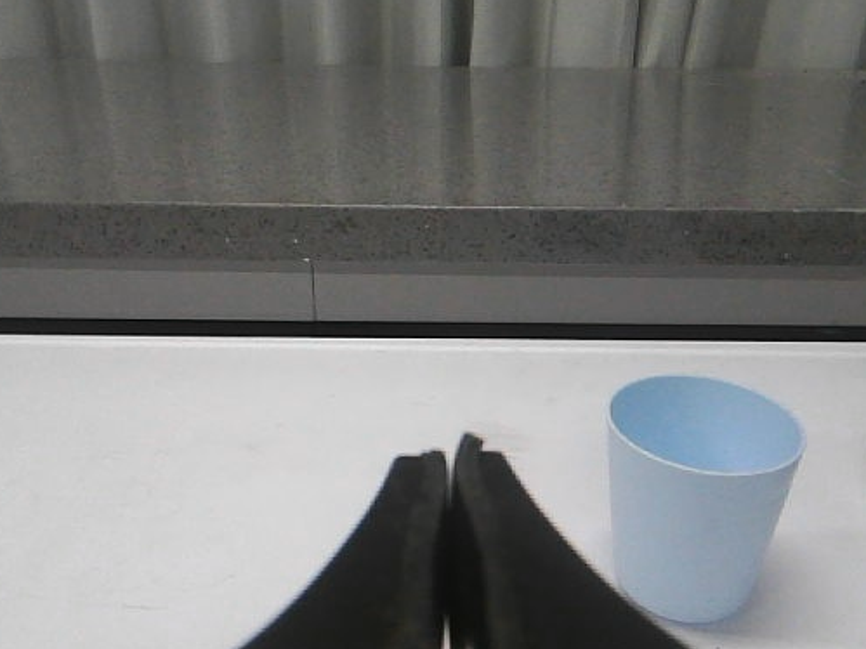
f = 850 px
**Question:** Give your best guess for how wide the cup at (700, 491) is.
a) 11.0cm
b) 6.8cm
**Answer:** b)

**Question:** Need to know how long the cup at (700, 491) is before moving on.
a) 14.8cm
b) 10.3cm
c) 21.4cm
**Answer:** b)

